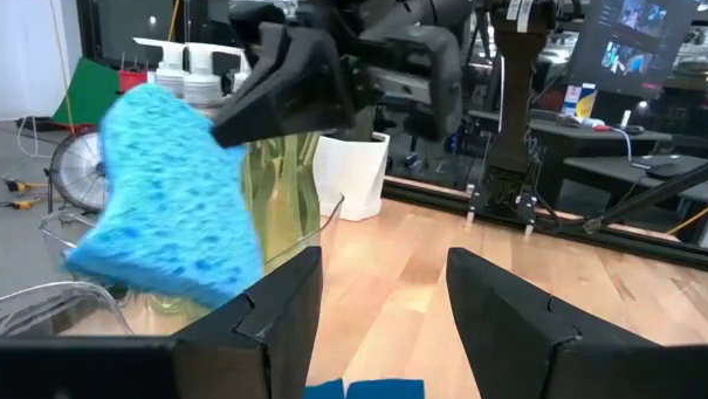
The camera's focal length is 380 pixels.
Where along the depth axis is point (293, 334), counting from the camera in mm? 76 millimetres
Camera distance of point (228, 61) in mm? 300 millimetres
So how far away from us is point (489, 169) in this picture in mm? 706 millimetres
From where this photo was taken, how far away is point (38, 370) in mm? 35 millimetres
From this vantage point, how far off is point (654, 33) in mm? 1295 millimetres
